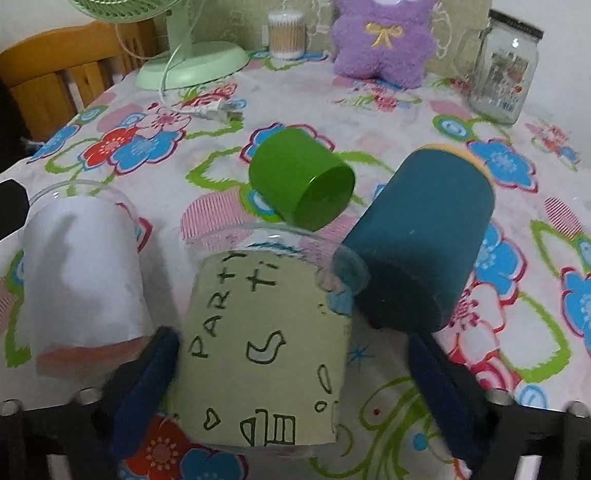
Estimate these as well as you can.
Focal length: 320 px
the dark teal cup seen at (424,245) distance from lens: 12.9 cm.
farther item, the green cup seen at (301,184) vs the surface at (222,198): The surface at (222,198).
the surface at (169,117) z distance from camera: 30.9 cm.
